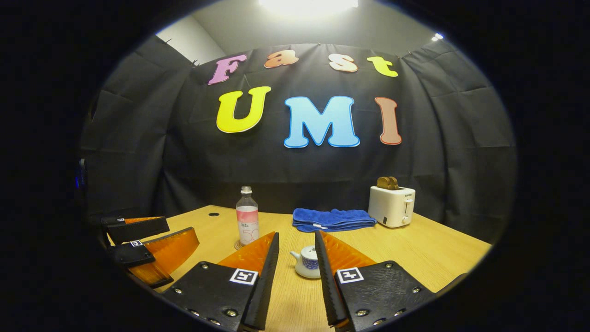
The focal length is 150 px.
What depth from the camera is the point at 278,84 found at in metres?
0.74

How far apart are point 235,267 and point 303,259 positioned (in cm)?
20.1

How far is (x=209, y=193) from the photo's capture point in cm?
76.0

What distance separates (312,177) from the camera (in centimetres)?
69.7

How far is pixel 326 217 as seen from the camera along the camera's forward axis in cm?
57.5

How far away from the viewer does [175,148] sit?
71.6 cm

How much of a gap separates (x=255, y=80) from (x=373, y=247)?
43.91 inches

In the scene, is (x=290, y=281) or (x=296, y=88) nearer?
(x=290, y=281)

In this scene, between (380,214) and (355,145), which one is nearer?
(380,214)

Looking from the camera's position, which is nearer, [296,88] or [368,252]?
[368,252]

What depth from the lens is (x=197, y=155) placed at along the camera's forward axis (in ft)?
2.42

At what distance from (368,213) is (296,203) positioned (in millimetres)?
366

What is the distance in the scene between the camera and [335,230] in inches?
19.12

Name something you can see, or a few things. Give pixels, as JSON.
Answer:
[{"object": "bright ceiling light", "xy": [308, 5]}]

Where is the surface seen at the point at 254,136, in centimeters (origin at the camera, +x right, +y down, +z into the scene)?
(-21.9, -19.9, 72.6)

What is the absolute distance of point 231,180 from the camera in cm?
73.7

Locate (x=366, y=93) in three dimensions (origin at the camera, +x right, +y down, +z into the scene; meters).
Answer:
(0.415, -0.514, 0.689)

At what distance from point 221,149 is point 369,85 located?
997 mm
